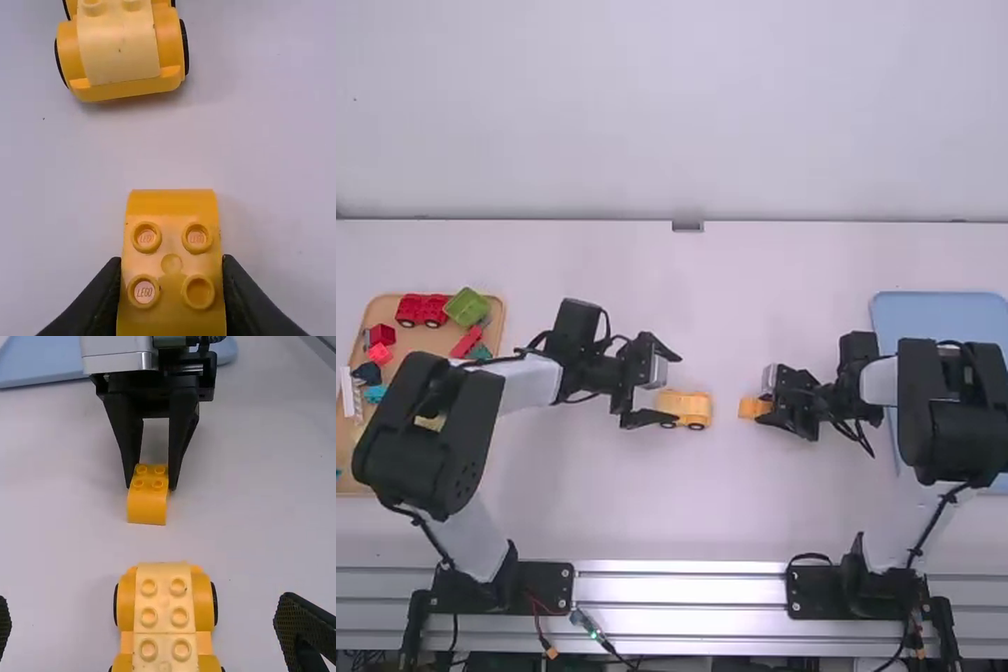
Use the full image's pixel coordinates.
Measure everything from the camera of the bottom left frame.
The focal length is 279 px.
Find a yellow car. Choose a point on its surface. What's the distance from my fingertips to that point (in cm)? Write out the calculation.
Where the fingertips would meet: at (143, 609), depth ≈ 9.5 cm
Yellow car: at (164, 609), depth ≈ 14.5 cm
Forward = object depth - fingertip depth = 14.5 - 9.5 = 5.0 cm
Right of the fingertips ≈ 1.1 cm
Down from the fingertips ≈ 1.8 cm
Total distance = sqrt(forward^2 + right^2 + down^2) = sqrt(5.0^2 + 1.1^2 + 1.8^2) = 5.4 cm
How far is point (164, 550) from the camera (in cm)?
21.2
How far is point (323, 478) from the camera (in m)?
0.245
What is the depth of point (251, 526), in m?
0.220
